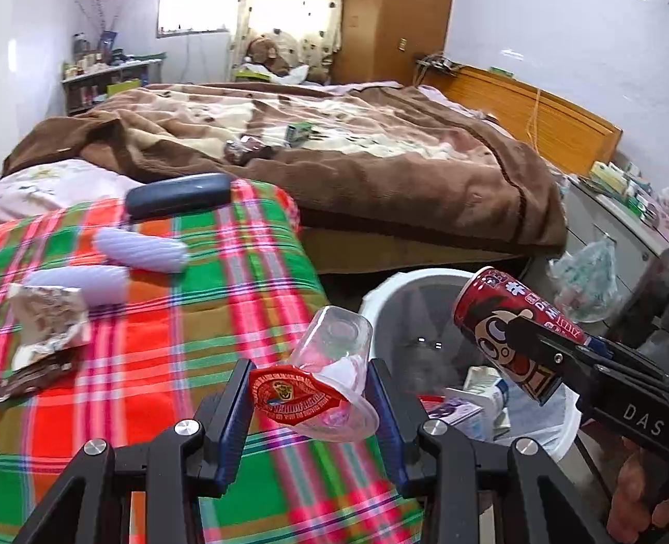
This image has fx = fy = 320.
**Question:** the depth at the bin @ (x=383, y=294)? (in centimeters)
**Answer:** 29.6

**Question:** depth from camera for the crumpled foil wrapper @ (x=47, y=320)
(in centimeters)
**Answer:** 18.2

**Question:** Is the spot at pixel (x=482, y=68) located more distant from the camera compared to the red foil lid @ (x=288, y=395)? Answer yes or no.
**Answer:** yes

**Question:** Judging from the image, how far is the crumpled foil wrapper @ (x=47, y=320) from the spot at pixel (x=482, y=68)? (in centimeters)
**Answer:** 212.7

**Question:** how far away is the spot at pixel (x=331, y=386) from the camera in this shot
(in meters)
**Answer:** 0.089

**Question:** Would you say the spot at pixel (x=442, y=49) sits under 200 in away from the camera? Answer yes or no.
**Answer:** yes

